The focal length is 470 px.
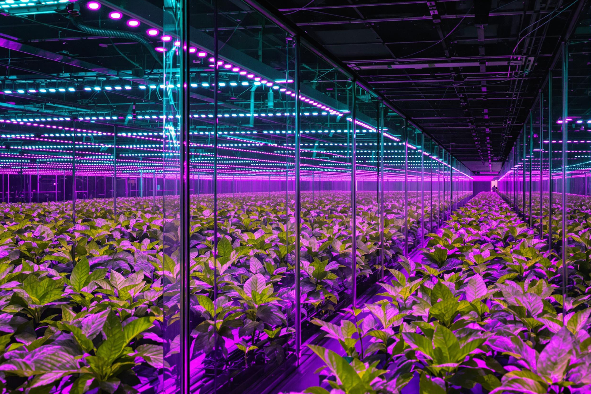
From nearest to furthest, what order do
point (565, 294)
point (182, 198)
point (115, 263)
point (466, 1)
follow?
1. point (182, 198)
2. point (565, 294)
3. point (115, 263)
4. point (466, 1)

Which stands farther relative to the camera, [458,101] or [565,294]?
[458,101]

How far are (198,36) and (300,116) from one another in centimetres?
226

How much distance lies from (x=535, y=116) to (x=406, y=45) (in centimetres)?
401

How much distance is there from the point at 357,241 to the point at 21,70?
7577mm

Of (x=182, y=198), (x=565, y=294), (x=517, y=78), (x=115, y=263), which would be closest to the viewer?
(x=182, y=198)

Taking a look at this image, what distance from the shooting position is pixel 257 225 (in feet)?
22.1

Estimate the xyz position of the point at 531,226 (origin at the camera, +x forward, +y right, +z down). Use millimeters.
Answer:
(8943, 4486, 553)

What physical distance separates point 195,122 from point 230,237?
281 cm

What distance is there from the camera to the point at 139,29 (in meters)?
6.66

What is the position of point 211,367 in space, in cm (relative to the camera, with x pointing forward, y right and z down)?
(280, -50, 102)

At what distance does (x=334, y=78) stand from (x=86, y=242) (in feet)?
12.4

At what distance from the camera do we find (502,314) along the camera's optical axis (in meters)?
2.83

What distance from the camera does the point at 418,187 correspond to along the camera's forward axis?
13.2 m

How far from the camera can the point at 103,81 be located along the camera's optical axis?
9704 mm

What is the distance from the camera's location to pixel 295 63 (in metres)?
4.09

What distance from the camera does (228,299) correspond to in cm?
335

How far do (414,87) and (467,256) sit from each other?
17.5ft

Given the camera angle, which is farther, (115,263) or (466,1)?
(466,1)

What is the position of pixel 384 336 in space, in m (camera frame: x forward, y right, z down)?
(2.55, 0.48, 0.76)

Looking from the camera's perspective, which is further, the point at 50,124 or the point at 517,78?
the point at 50,124

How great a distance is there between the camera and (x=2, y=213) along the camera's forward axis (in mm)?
8244

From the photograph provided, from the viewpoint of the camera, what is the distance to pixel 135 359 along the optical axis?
236 centimetres
